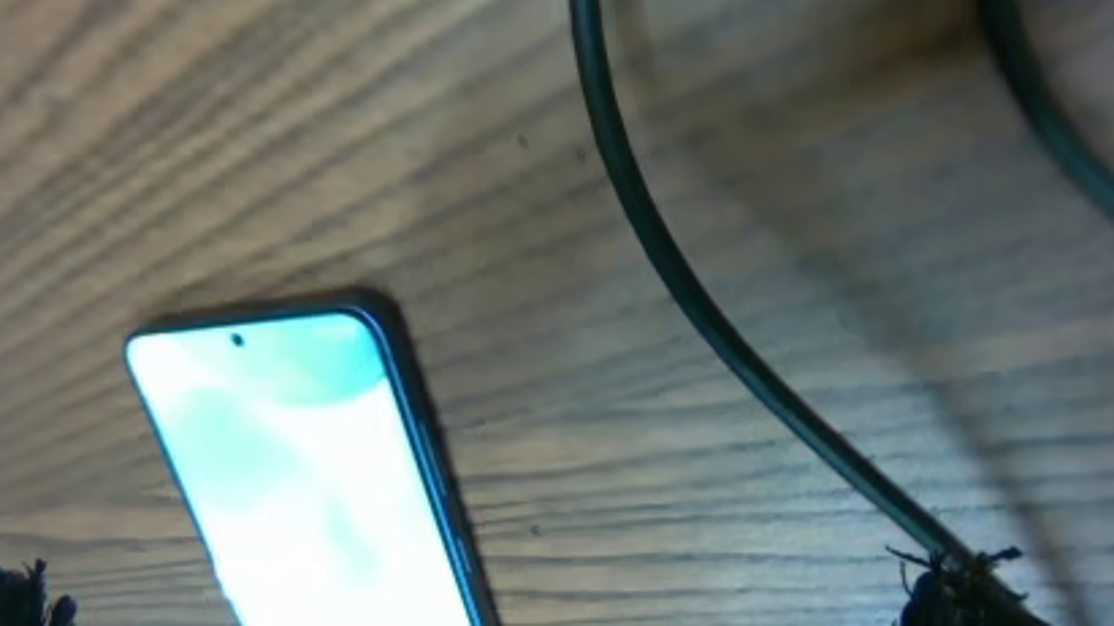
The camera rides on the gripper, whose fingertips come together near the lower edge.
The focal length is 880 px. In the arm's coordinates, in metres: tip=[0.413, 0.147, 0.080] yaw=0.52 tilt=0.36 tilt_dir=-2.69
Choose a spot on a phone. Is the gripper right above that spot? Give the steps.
Phone: at (283, 388)
Going straight down, the gripper lands at: (634, 311)
Gap right in the picture ≈ -0.076 m
Gap up in the picture ≈ -0.028 m
Picture right, in the arm's axes = (cos(yaw), sin(yaw)) = (cos(0.52), sin(0.52)) = (0.868, 0.497)
Picture up, in the arm's axes = (-sin(yaw), cos(yaw)) = (-0.497, 0.868)
Move = gap right × picture right + gap up × picture up = -0.076 × (0.868, 0.497) + (-0.028) × (-0.497, 0.868) = (-0.052, -0.062) m
New position = tip + move = (0.413, 0.147) + (-0.052, -0.062) = (0.361, 0.085) m
Length of the move = √((-0.052)² + (-0.062)²) = 0.081 m
Lined up (within 0.02 m)? 0.081 ≥ 0.02, so no
